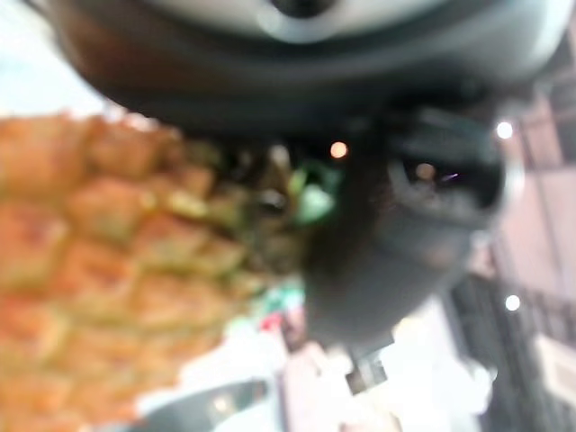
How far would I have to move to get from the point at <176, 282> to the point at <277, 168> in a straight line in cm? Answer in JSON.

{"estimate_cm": 4.3}

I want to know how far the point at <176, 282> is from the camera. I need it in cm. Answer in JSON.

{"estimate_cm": 7.9}

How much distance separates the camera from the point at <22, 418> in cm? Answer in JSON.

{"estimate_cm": 6.8}

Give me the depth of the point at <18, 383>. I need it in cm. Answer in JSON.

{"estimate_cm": 6.8}

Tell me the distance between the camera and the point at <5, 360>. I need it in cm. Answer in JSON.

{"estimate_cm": 6.6}

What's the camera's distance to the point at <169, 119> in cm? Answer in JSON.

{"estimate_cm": 6.4}

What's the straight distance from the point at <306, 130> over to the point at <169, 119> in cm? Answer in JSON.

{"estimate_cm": 3.2}

